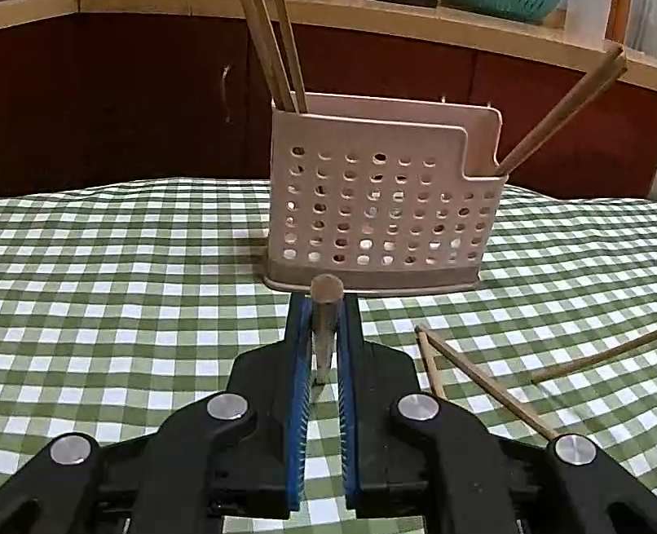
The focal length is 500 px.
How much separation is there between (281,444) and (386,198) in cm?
30.2

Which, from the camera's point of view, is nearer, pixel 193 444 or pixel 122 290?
pixel 193 444

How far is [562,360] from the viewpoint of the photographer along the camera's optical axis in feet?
1.17

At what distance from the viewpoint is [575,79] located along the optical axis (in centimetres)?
68.5

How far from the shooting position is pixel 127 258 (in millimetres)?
410

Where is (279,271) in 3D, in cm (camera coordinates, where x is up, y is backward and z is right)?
(-0.4, -39.9, -3.8)

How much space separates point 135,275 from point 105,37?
2.076 ft

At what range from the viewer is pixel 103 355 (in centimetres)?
31.4

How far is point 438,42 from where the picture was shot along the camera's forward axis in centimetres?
68.9

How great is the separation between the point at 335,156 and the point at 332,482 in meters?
0.21

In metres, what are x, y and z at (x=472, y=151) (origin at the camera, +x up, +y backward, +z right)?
(0.096, -0.405, 0.122)

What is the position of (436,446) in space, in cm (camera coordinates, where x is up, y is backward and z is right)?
(-2.7, -7.0, 1.6)

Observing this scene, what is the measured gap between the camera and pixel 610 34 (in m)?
1.06

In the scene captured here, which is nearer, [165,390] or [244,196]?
[165,390]

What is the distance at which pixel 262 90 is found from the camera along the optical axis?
797mm

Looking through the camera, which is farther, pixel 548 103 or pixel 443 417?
pixel 548 103

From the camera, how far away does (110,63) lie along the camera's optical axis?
32.16 inches

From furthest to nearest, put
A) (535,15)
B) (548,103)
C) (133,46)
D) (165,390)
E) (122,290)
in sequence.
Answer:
(535,15)
(133,46)
(548,103)
(122,290)
(165,390)

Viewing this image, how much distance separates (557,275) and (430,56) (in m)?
0.43

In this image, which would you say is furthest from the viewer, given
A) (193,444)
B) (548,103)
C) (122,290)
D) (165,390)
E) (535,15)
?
(535,15)

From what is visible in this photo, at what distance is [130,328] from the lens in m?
0.34

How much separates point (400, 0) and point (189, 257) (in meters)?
0.70

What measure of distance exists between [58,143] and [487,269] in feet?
2.60
